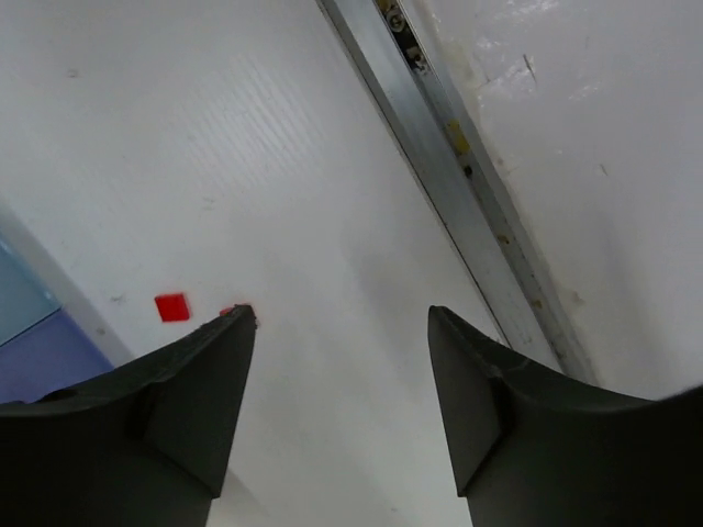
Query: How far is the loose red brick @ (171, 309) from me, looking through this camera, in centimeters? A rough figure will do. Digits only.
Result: 24
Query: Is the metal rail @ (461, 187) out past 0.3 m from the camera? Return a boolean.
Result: False
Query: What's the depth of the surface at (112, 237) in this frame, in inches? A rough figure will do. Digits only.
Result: 9
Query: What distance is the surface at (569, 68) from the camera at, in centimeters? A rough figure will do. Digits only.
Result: 18
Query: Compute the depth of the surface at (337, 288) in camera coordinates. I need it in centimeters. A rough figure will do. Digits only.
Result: 23
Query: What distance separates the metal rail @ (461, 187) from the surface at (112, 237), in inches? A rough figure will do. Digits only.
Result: 7
